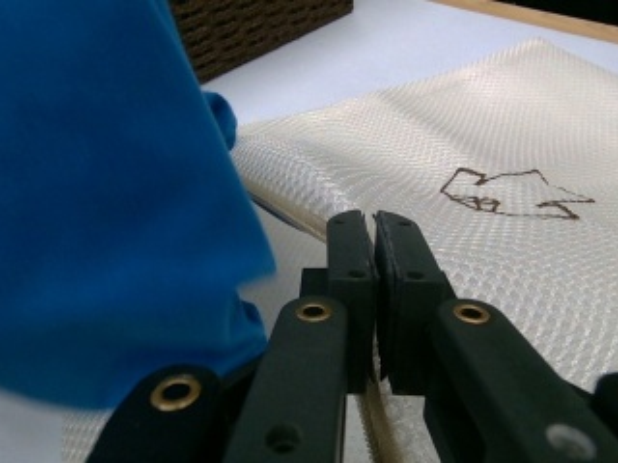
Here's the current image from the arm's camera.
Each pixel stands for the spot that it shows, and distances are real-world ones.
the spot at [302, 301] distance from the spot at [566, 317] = 13 centimeters
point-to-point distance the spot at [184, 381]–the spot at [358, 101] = 28 centimeters
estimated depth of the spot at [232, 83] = 35 centimeters
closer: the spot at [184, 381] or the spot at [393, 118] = the spot at [184, 381]
